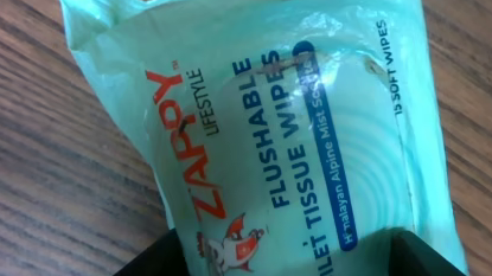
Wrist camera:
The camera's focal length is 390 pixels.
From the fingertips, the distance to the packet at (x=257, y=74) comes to 4.7 cm.
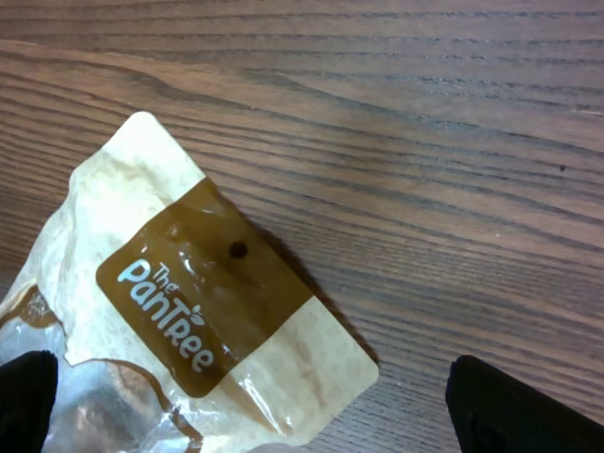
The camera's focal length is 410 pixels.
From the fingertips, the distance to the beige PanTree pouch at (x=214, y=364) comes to 8.3 cm.
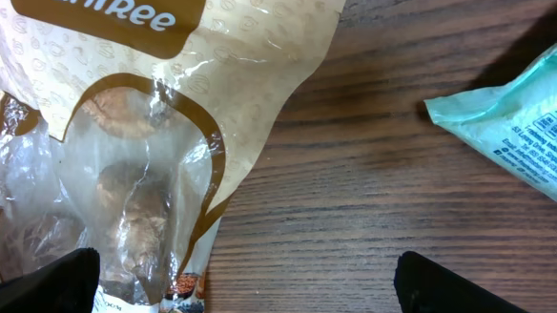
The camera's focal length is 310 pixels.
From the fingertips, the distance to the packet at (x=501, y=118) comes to 8.6 cm.
